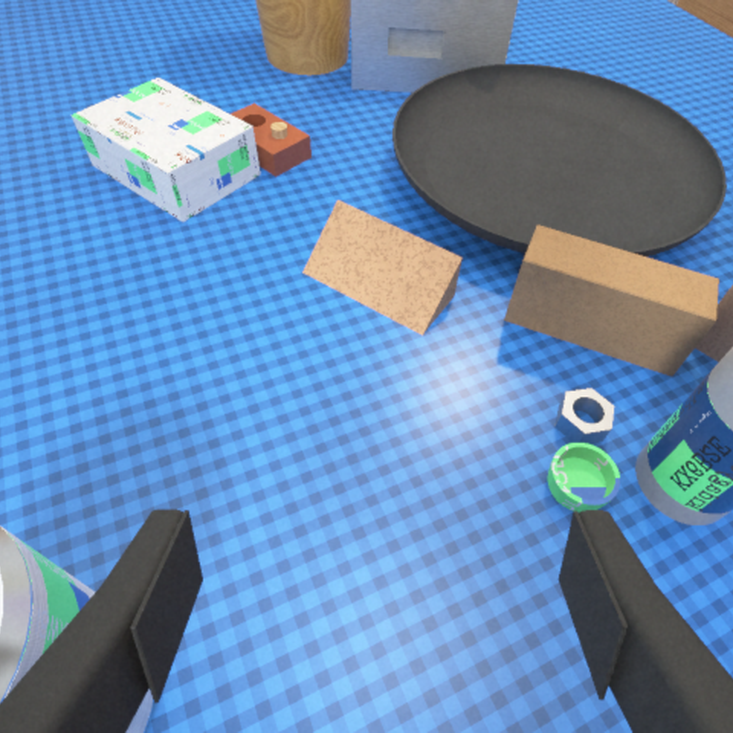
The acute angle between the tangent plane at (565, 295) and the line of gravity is 0 degrees.
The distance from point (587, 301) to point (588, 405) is 5.7 cm.
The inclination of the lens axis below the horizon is 53 degrees.
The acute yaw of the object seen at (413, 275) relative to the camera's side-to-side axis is 35 degrees.
